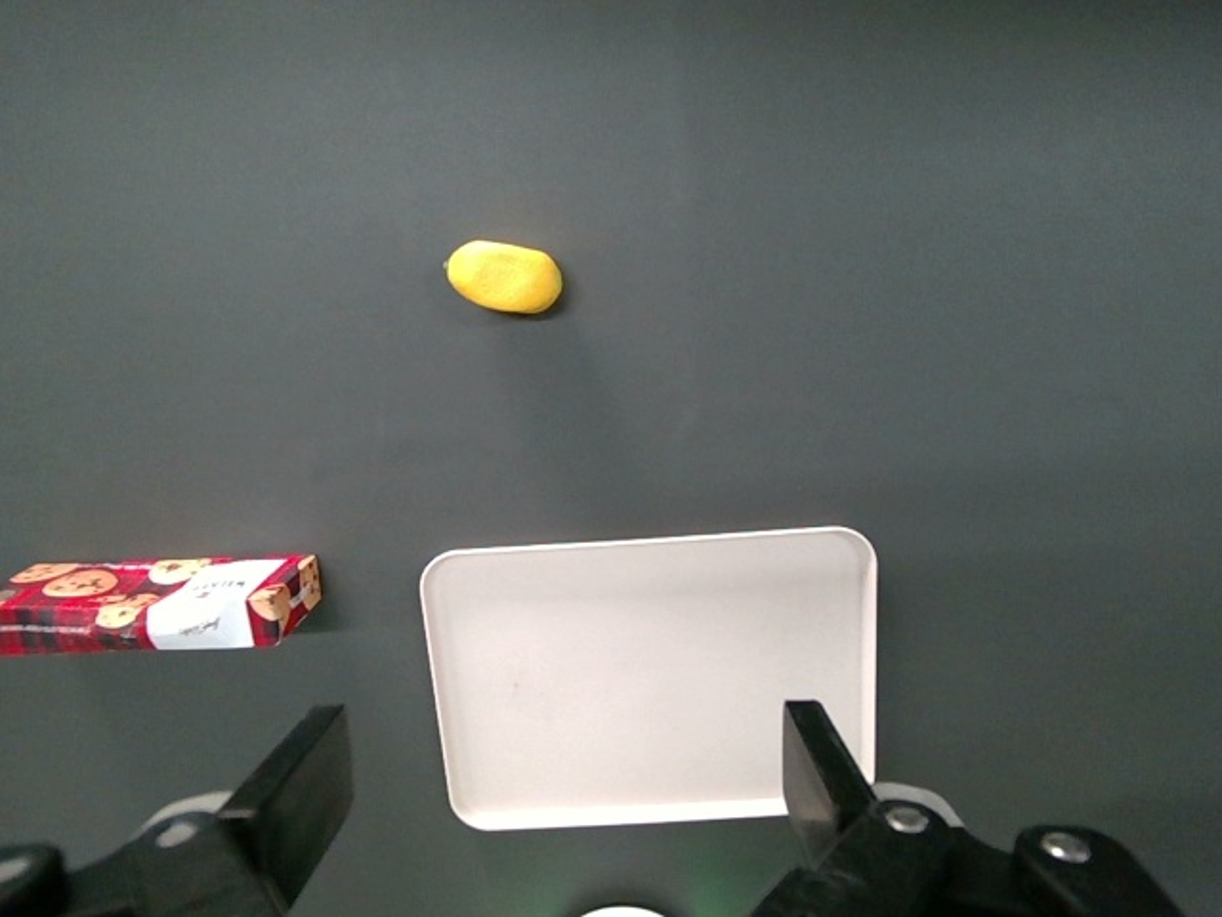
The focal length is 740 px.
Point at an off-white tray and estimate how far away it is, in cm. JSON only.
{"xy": [613, 677], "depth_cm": 65.0}
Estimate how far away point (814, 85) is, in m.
0.548
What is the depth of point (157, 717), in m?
0.668
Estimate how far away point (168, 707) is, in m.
0.666
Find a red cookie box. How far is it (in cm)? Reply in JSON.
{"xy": [201, 602], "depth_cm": 56.1}
